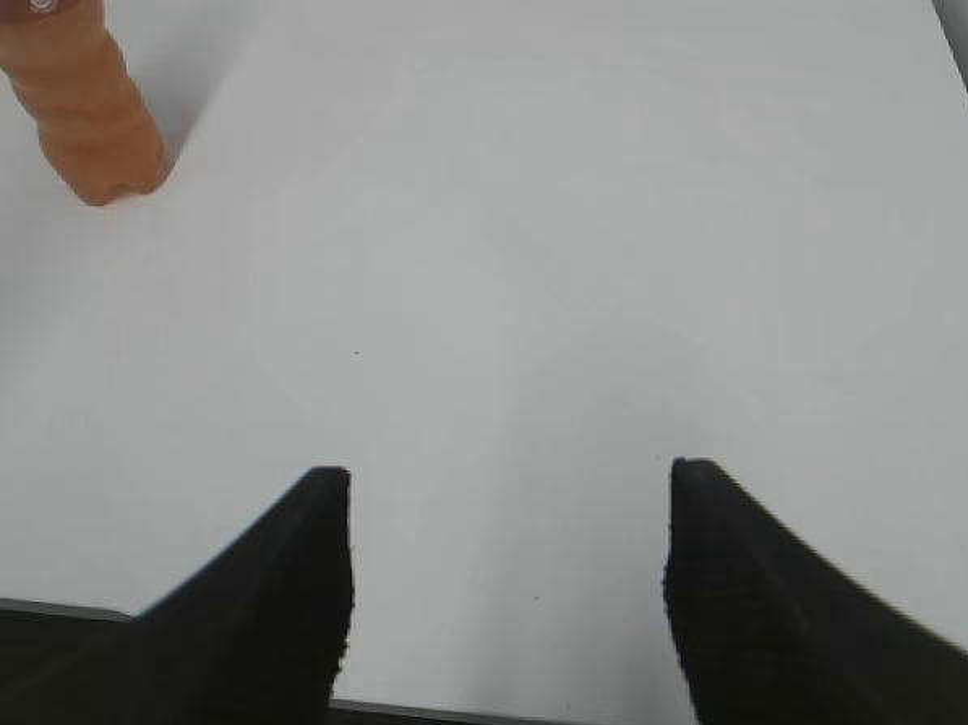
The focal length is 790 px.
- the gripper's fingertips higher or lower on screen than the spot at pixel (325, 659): Higher
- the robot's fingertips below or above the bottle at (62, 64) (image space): Below
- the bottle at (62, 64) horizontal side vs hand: Left
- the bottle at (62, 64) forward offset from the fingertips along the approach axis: 32.1 cm
